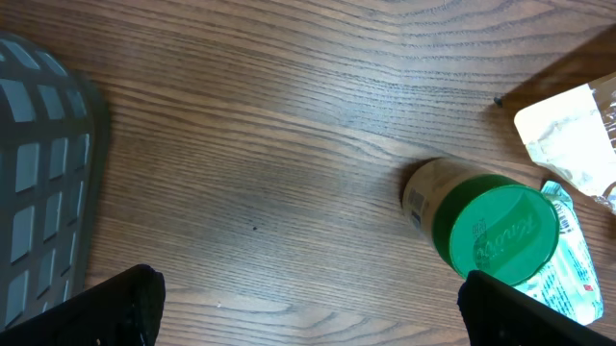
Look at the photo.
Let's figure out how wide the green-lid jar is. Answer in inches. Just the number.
2.4

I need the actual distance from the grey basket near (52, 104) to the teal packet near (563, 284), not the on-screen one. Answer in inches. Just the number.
14.6

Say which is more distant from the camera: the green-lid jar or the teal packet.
teal packet

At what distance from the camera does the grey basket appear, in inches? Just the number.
6.3

